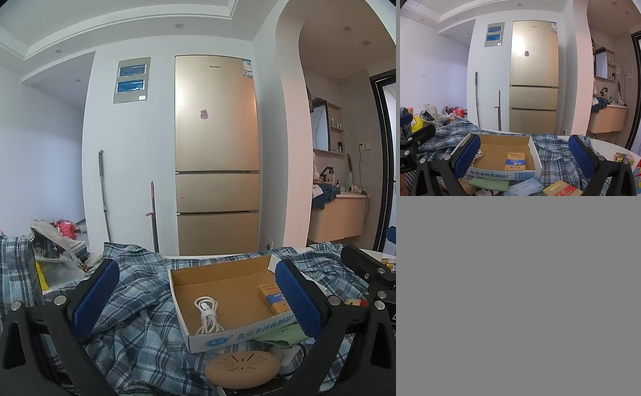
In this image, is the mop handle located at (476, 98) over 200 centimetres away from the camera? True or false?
false
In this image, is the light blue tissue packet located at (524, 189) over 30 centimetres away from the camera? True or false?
false
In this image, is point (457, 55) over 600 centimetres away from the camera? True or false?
false
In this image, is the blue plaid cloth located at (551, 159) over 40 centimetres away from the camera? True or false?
false
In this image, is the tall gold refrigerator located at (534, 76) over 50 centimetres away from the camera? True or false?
true
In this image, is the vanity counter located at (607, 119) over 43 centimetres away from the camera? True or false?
true
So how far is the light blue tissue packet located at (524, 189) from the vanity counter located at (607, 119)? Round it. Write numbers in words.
one hundred fifty centimetres
